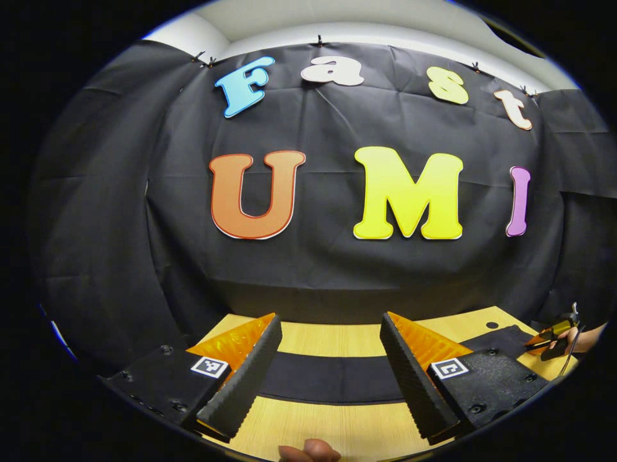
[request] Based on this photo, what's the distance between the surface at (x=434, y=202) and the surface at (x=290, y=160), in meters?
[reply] 0.453 metres
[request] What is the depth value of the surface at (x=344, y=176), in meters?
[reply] 0.560 metres
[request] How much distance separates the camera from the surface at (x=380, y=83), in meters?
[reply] 0.499 metres
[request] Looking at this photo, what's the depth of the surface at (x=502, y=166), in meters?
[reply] 0.462 metres
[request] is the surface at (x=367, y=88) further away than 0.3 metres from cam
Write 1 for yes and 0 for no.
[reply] 1
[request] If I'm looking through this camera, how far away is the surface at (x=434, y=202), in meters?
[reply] 0.528 metres
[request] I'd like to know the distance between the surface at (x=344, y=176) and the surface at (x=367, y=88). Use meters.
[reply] 0.381 metres
